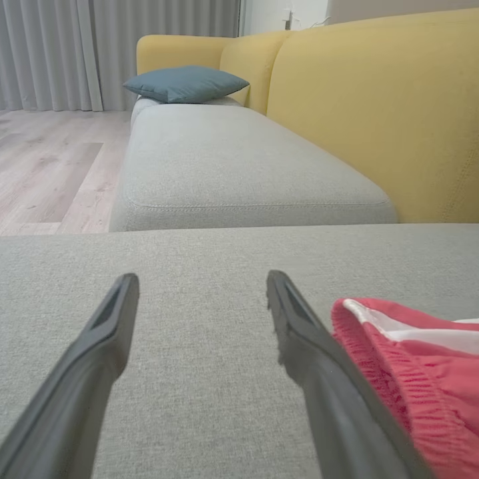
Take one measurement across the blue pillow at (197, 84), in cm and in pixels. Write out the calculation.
Real size ≈ 64.9 cm
Edge pixels: (124, 84), (248, 84)
Apparent size = 248 − 124 = 124 px
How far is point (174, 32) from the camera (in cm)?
313.7
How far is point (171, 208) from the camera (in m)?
0.568
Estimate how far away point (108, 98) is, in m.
3.349
